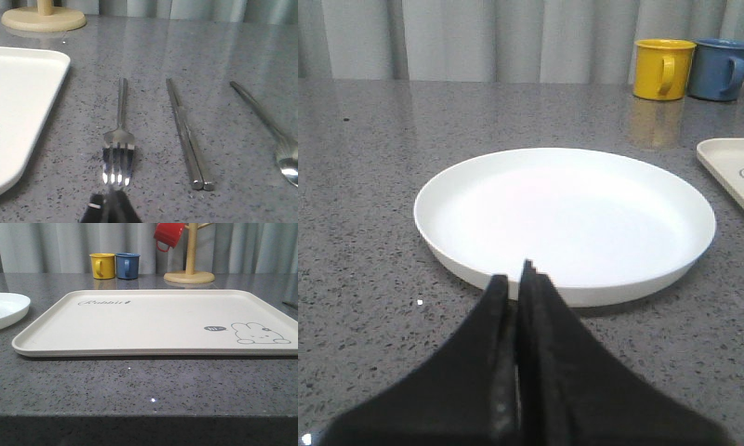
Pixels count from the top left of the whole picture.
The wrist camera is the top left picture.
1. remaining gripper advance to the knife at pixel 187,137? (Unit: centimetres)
The knife at pixel 187,137: 15.3 centimetres.
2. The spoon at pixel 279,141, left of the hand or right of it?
That's right.
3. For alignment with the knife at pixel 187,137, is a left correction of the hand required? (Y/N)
N
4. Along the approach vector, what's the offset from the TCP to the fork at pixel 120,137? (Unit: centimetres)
Roughly 14.2 centimetres.
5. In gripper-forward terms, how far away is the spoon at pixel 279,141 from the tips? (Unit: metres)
0.157 metres or so.
